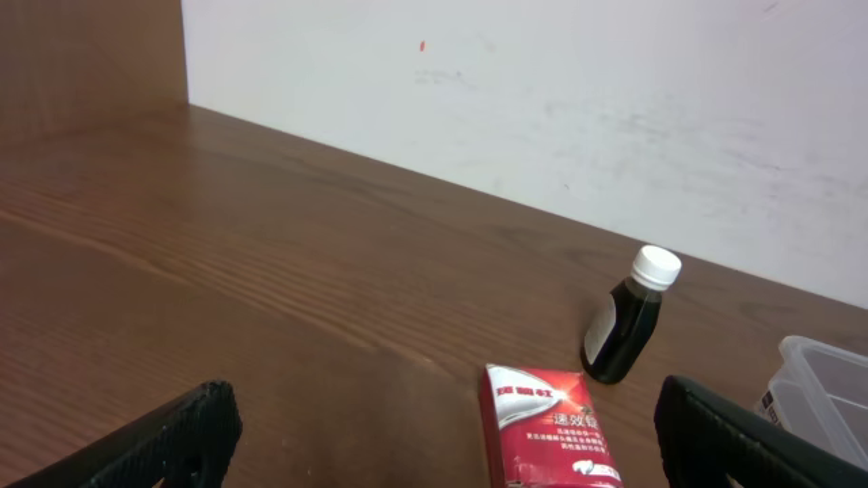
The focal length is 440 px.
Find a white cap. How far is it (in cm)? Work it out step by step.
Position in the image: (655, 265)
Endpoints: (646, 286), (664, 250)
Span in pixels = √((664 - 646)² + (286 - 250)²) = 40 px
Real span ≈ 2.9 cm
Distance = focal length · real span / span in pixels = 440 · 2.9 / 40 = 31.9 cm
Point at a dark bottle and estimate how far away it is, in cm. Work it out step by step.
Position in the image: (625, 319)
Endpoints: (590, 376), (669, 252)
Span in pixels = √((669 - 590)² + (376 - 252)²) = 147 px
Real span ≈ 11.6 cm
Distance = focal length · real span / span in pixels = 440 · 11.6 / 147 = 34.7 cm
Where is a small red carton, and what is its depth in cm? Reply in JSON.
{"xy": [547, 445], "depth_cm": 24.8}
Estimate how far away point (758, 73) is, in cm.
46.9
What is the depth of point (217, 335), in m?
0.315
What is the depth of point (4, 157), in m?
0.454
